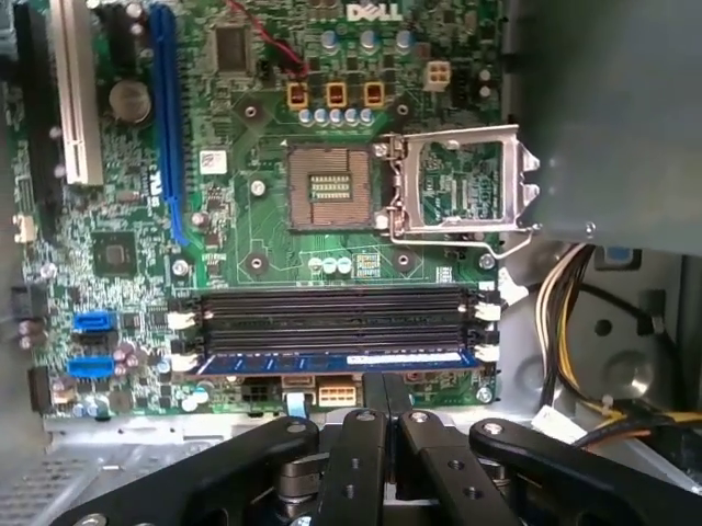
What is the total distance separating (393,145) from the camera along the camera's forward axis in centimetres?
21.0

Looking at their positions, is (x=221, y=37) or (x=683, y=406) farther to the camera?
(x=683, y=406)

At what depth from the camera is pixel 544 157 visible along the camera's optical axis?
190 millimetres

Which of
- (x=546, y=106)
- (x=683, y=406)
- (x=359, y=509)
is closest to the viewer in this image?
(x=359, y=509)

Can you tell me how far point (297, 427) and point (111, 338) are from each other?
152 mm

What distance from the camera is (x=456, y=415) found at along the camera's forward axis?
24.2cm

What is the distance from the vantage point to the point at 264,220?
0.218 meters

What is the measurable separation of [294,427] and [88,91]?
0.613 feet

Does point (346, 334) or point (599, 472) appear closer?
point (599, 472)

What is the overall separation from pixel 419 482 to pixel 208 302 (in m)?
0.151

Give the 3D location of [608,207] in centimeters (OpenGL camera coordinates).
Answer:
(8.7, 2.1, -14.6)

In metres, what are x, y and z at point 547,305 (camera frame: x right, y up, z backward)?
(0.104, -0.020, -0.228)

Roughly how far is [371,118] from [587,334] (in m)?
0.166

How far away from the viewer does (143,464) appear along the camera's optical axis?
8.56 inches

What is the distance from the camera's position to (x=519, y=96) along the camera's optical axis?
21.5 cm

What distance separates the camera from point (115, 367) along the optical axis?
0.223 m

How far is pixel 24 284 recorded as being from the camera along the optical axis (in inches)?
8.43

